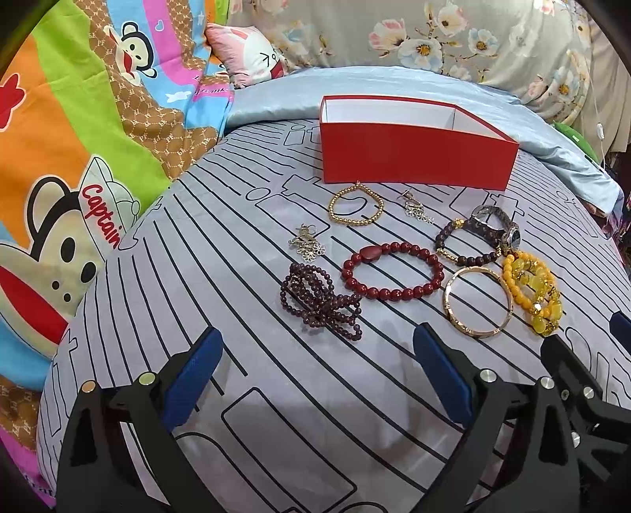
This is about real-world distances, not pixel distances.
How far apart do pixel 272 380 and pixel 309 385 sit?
0.80 inches

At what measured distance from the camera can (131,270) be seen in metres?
0.181

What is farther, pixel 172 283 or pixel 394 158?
pixel 394 158

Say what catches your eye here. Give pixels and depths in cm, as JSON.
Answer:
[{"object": "red box", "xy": [414, 158], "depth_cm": 22.1}]

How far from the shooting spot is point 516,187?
23.0cm

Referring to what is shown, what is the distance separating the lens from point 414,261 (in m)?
0.169

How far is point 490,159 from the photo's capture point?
20.2 cm

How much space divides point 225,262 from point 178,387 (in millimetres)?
123

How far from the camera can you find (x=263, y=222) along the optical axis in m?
0.208

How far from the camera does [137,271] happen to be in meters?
0.180

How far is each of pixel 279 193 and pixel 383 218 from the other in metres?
0.108

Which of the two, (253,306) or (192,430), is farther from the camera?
(253,306)

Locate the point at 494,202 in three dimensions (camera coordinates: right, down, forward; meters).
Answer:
(0.200, -0.060, 0.212)

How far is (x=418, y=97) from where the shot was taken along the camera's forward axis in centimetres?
46.4

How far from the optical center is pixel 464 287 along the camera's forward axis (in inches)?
5.82

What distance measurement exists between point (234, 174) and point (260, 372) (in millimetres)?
241

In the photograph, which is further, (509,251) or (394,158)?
(394,158)

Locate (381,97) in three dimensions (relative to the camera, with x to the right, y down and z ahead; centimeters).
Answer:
(10.6, -25.6, 32.0)
